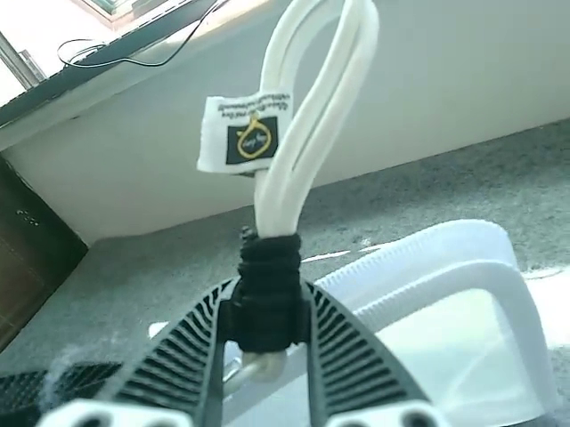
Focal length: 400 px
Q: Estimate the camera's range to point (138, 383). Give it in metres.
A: 0.085 metres
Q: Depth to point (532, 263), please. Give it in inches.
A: 16.6 inches
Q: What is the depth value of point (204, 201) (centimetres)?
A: 80.2 centimetres
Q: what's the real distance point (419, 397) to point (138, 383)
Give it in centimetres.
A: 5.9 centimetres
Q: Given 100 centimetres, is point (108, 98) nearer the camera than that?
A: yes
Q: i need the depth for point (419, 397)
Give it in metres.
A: 0.085 metres
